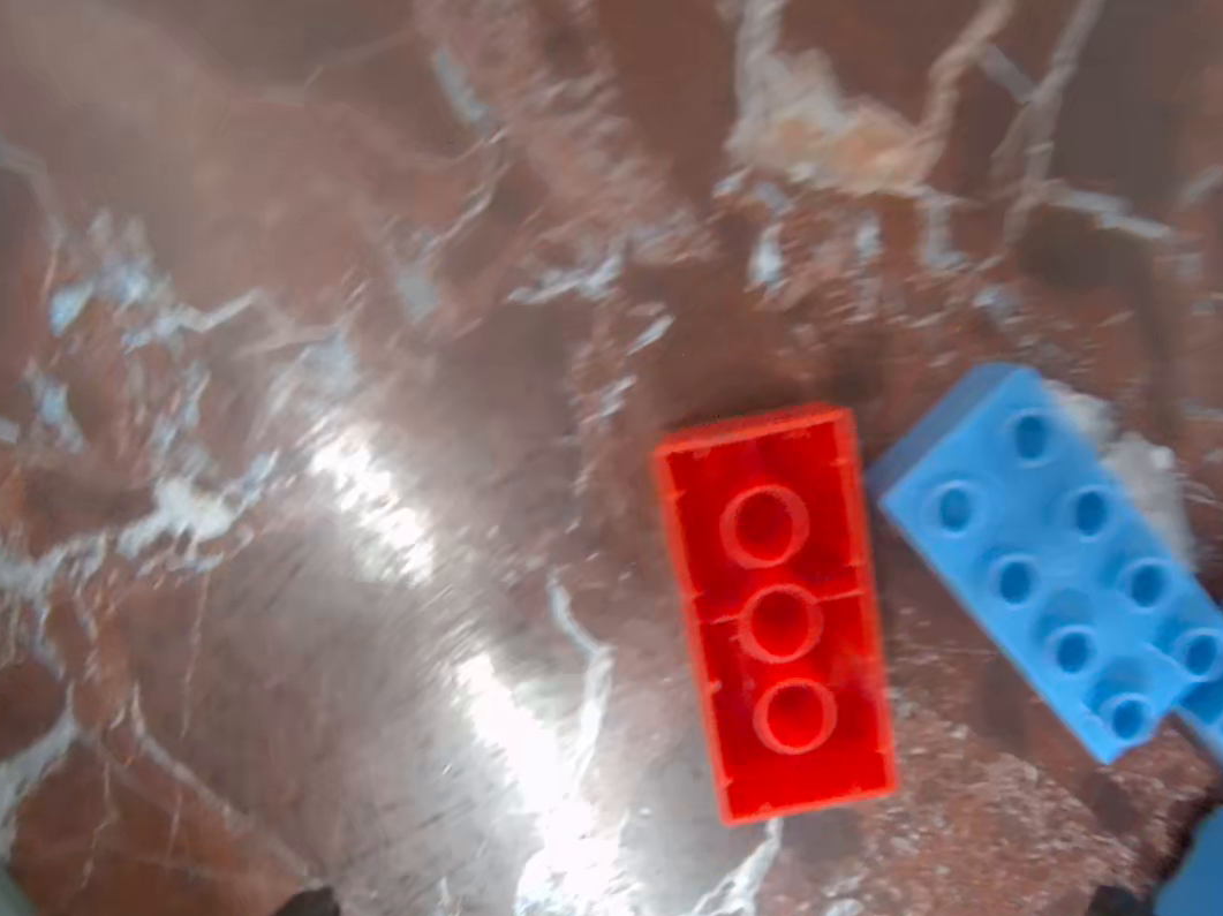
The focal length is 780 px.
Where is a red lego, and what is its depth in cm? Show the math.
Position in the image: (760, 481)
Edges: (690, 630), (875, 595)
Size in the image = √((875 − 690)² + (630 − 595)²) = 188 px
Physical size ≈ 3.2 cm
Distance = focal length × physical size ÷ size in the image = 780 × 3.2 ÷ 188 = 13.3 cm
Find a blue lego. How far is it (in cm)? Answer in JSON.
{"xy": [998, 490], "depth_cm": 13.2}
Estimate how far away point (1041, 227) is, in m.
0.143
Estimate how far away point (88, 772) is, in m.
0.154
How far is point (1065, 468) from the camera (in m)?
0.131
